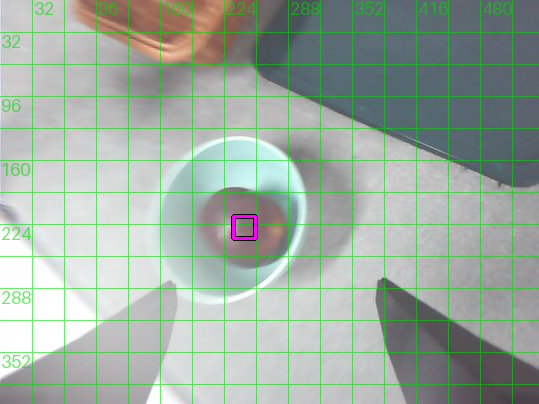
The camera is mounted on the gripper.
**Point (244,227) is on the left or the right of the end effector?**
Left.

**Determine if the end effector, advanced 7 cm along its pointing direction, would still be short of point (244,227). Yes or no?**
Yes.

